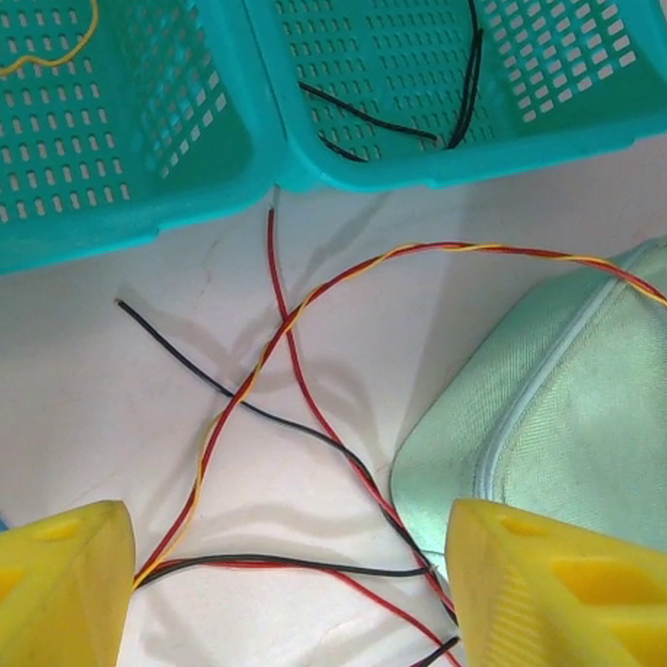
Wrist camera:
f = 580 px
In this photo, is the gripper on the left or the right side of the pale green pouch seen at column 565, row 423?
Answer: left
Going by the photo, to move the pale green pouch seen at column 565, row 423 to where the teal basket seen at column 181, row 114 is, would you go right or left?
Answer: left
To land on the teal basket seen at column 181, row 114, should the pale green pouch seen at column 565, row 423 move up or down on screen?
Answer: up
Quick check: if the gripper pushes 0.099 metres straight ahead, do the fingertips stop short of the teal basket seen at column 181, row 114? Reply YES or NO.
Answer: YES
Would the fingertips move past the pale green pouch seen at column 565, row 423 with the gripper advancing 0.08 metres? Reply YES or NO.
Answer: NO
